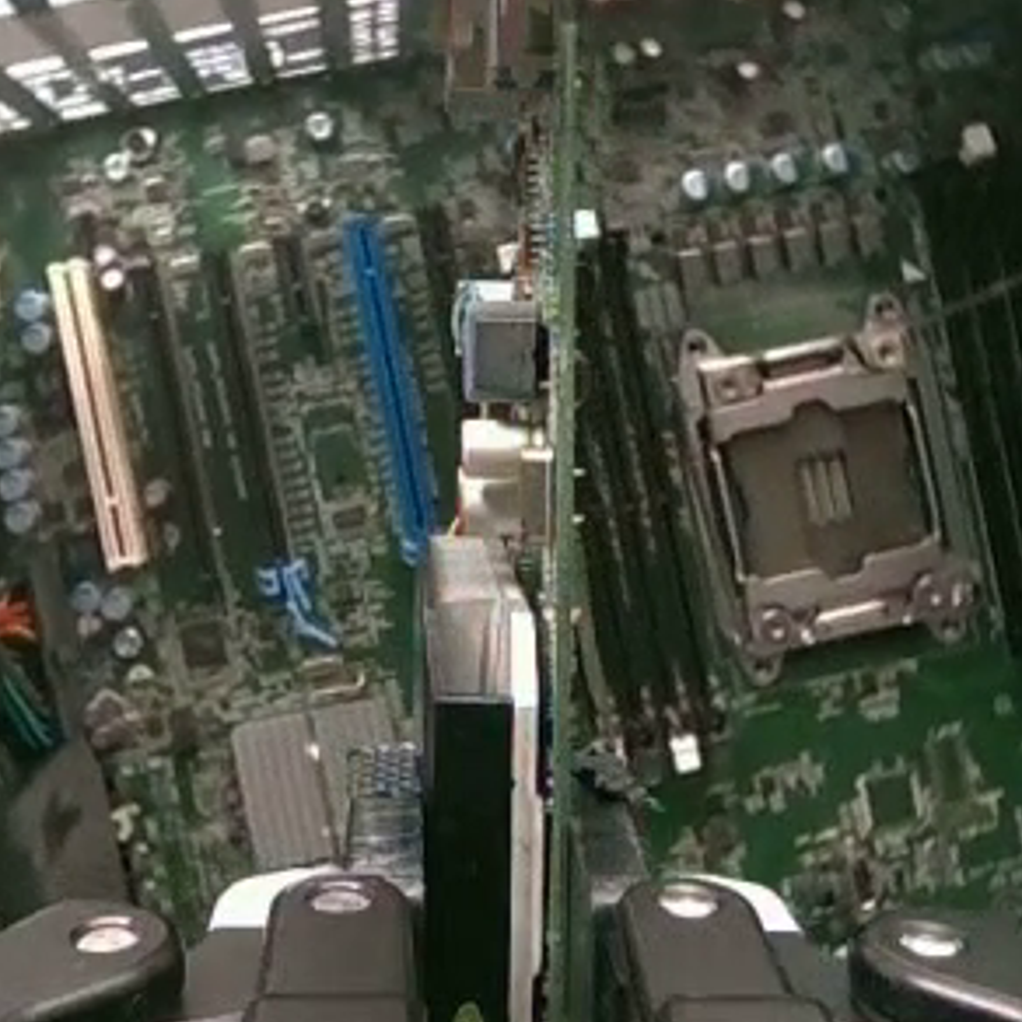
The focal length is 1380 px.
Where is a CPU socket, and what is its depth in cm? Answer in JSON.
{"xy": [813, 470], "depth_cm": 39.2}
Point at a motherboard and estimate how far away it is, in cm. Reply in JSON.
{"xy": [873, 680], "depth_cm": 39.5}
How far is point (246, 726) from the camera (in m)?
0.384
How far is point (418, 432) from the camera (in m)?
0.386
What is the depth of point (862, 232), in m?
0.391
